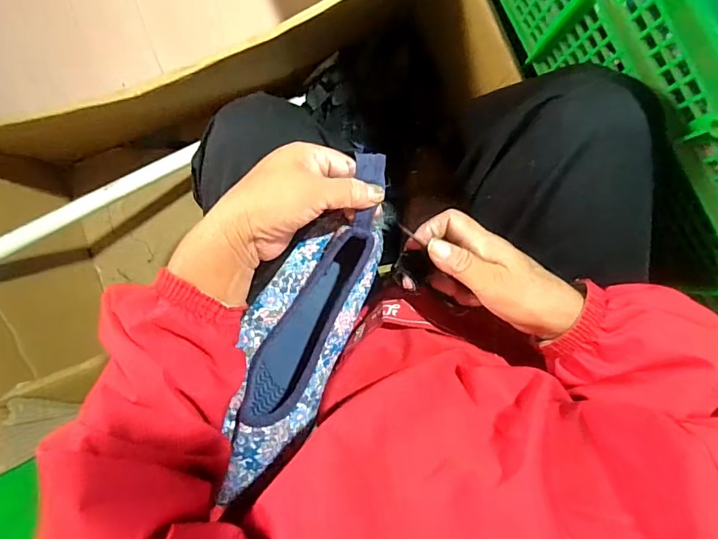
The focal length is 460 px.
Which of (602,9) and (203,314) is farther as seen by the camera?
(602,9)

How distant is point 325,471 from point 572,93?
0.355 m

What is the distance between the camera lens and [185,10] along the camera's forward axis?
2.845 feet

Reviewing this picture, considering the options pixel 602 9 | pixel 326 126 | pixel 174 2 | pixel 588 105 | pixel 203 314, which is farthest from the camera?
pixel 174 2

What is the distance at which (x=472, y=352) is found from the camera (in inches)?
15.75

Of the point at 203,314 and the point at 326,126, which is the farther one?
the point at 326,126

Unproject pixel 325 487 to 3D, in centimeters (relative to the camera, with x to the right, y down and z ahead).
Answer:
(-2.0, 13.0, 27.4)

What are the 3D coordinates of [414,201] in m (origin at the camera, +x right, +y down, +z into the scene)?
(0.093, -0.114, 0.767)

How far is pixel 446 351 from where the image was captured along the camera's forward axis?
39.9cm

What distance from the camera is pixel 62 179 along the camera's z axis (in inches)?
32.84

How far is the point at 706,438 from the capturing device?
247 mm

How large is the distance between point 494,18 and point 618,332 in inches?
15.94

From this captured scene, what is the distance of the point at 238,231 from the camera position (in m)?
0.318

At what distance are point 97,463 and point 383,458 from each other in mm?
179

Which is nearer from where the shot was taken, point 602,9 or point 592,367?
point 592,367

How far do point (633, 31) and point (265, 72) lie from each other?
49.4 centimetres

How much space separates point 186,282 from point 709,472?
32.0cm

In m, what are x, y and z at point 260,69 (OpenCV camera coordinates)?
(-0.149, -0.302, 0.695)

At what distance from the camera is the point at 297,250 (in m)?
0.393

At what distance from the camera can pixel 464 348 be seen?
15.82 inches

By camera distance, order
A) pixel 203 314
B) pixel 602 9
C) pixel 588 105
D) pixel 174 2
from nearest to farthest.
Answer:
pixel 203 314 < pixel 588 105 < pixel 602 9 < pixel 174 2

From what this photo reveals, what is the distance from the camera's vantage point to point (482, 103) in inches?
24.44

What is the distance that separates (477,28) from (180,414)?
1.796 ft
